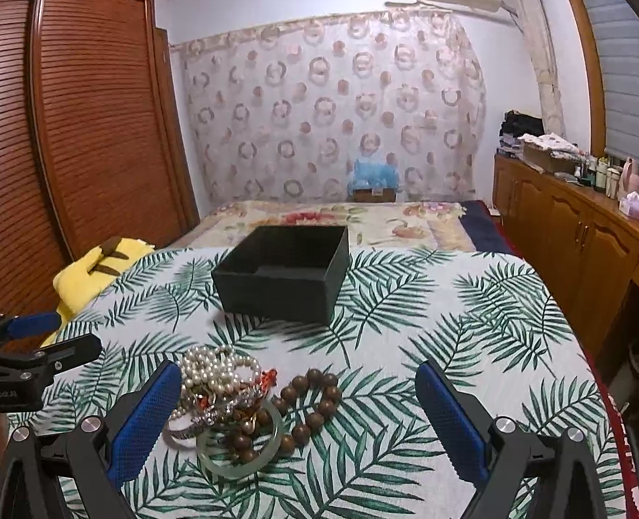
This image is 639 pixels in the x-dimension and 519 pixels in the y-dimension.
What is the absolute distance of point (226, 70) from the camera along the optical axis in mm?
1845

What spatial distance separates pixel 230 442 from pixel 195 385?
2.43 inches

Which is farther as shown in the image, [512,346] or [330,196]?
[330,196]

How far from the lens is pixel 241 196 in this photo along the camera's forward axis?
7.692 feet

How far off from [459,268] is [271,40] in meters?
2.23

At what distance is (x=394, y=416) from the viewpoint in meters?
0.19

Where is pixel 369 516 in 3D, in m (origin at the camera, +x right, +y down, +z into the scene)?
(0.035, 0.157, 0.123)

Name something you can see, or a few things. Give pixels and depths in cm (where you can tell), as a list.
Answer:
- pale green bangle (239, 450)
- open black box (286, 277)
- wooden wardrobe (66, 132)
- pearl necklace (216, 366)
- yellow plush toy (99, 268): 63.4 cm
- brown wooden bead bracelet (313, 404)

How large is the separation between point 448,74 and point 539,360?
7.156 feet

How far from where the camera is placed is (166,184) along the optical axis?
1268mm

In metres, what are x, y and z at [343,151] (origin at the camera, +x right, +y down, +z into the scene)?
(0.192, -0.822, 2.096)

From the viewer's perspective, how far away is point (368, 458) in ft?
0.53

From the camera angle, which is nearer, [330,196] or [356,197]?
[356,197]

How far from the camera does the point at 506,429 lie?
0.06 m

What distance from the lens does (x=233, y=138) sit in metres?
2.12

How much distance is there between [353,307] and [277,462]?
0.607 feet

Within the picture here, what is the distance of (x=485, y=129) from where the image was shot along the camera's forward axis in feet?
5.90

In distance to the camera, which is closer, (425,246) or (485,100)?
(425,246)
